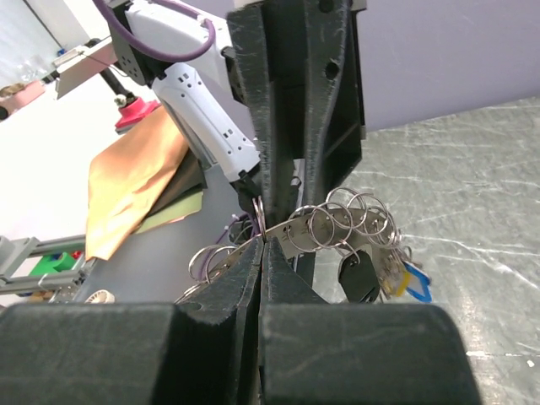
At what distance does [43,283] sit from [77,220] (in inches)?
17.55

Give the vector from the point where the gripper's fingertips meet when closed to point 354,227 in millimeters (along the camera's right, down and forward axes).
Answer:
(44, -5, 15)

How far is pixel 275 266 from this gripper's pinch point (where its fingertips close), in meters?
0.046

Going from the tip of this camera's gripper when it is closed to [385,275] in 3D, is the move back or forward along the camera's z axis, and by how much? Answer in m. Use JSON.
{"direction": "forward", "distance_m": 0.031}

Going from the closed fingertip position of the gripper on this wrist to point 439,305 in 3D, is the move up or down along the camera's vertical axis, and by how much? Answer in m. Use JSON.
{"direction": "down", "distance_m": 0.117}

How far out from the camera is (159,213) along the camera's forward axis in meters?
0.828

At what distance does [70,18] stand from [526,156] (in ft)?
11.995

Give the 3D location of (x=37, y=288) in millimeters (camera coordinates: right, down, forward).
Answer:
(-555, 205, 763)

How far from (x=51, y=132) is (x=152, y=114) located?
3.362ft

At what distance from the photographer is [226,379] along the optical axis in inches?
2.33

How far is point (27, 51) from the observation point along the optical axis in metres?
2.917

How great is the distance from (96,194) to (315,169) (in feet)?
2.875

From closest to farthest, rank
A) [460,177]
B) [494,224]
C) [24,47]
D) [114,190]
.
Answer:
[494,224] < [460,177] < [114,190] < [24,47]

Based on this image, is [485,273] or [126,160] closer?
[485,273]

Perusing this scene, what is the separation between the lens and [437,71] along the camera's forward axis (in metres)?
0.684

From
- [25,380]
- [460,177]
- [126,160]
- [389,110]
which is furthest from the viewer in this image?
[126,160]

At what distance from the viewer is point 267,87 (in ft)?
0.598

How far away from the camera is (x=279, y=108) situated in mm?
199

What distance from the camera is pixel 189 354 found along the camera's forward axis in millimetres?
40

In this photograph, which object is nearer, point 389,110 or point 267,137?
point 267,137

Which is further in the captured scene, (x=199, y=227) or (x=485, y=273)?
(x=199, y=227)

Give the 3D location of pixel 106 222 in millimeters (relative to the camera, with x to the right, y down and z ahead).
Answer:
(-407, 51, 791)

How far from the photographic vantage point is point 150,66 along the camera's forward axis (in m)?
0.465

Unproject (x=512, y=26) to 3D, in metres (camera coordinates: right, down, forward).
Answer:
(0.438, -0.323, 0.609)

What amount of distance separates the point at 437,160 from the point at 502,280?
26.5 centimetres

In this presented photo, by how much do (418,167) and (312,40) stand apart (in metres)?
0.516

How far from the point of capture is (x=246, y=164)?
1.755 ft
